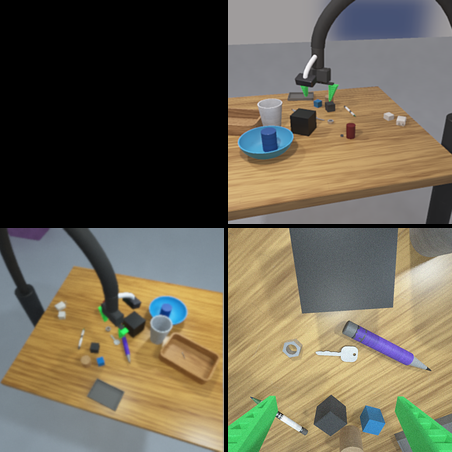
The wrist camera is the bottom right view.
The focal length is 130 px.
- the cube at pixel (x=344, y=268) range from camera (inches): 3.3
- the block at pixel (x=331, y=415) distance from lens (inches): 6.4
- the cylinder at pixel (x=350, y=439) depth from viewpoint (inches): 7.5
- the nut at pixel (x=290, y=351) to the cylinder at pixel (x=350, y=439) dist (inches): 6.0
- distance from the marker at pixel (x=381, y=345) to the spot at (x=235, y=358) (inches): 7.2
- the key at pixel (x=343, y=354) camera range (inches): 6.6
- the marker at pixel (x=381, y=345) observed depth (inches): 5.9
